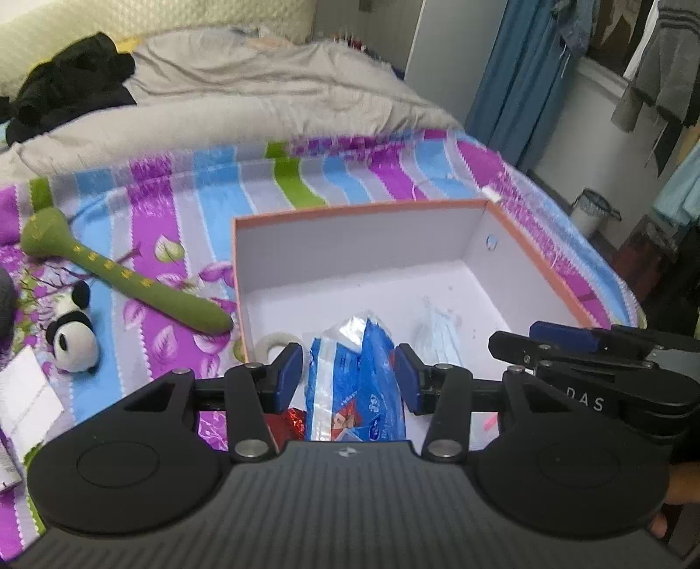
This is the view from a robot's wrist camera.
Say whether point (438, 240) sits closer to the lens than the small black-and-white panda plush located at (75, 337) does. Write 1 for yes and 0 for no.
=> 0
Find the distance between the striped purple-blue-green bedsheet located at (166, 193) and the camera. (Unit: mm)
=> Around 472mm
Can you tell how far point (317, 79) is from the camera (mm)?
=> Around 769mm
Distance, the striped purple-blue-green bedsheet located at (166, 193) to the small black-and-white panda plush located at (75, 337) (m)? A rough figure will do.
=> Around 0.30m
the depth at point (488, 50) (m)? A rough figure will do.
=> Around 1.68m
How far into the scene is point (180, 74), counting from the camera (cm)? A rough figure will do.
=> Around 68cm
